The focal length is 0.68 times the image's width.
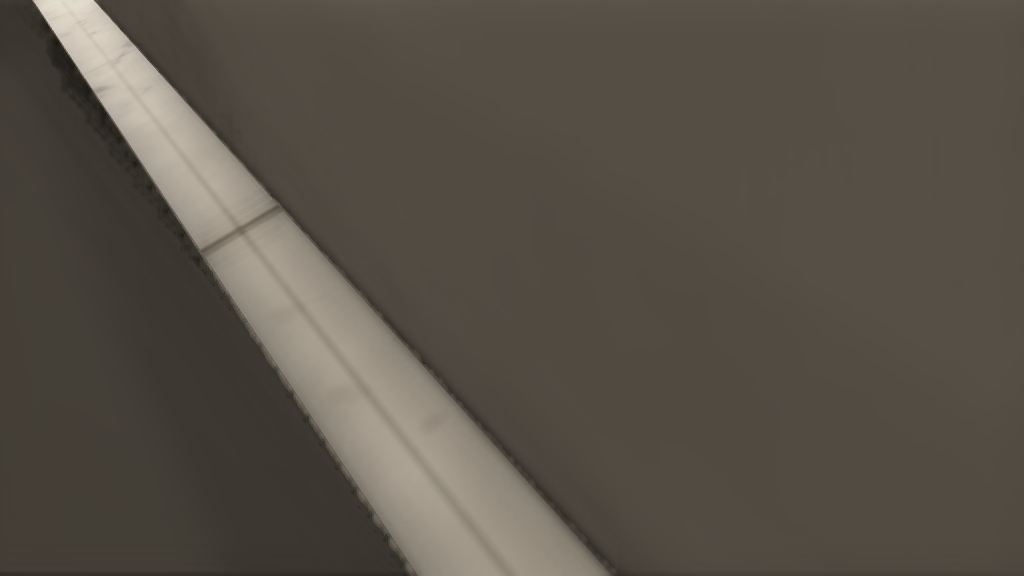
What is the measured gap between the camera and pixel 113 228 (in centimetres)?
15.4

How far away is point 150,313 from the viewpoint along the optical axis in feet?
0.402

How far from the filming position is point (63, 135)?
0.610ft

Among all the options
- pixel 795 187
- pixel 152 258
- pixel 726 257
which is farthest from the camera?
pixel 152 258

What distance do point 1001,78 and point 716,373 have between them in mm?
85

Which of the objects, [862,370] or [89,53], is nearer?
[862,370]

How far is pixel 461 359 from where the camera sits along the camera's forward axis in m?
0.353

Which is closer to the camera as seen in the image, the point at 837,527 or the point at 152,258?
the point at 837,527

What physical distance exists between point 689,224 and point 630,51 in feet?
0.101

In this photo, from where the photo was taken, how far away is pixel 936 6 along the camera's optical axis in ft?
0.213

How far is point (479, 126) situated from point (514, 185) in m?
0.016

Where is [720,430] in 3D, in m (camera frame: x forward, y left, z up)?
(0.155, -0.046, -0.032)

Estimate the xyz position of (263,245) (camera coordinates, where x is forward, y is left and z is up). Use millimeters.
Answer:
(589, 210, 36)

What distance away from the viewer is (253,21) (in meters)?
0.295

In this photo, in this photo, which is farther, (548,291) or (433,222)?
(433,222)

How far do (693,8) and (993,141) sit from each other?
0.039 metres

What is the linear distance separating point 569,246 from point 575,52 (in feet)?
0.184

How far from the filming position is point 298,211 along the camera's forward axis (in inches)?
21.57

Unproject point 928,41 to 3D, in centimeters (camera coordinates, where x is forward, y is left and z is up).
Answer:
(6.7, -4.0, 2.4)

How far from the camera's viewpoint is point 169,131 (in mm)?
762

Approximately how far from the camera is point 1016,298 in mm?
76

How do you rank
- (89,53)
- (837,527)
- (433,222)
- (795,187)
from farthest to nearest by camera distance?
1. (89,53)
2. (433,222)
3. (837,527)
4. (795,187)

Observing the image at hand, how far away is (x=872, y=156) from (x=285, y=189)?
19.93 inches
